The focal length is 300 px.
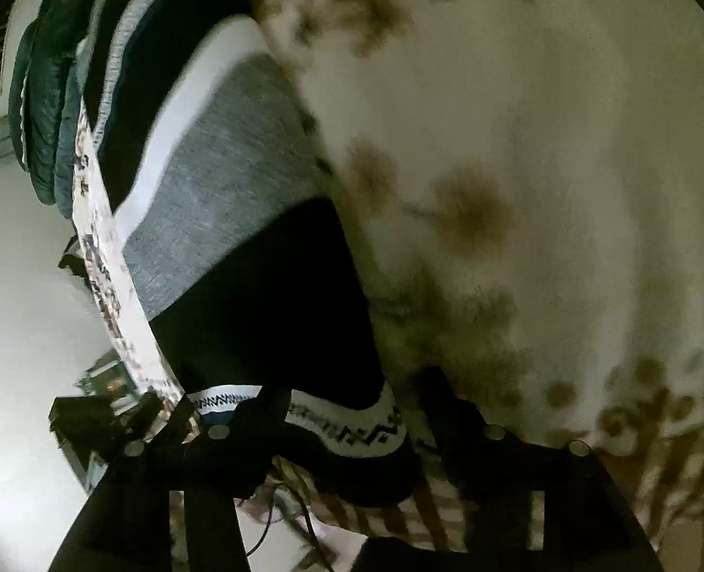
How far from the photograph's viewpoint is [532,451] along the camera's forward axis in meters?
0.060

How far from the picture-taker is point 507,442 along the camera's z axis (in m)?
0.066

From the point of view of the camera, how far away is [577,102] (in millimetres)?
42

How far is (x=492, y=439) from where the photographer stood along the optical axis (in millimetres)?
68
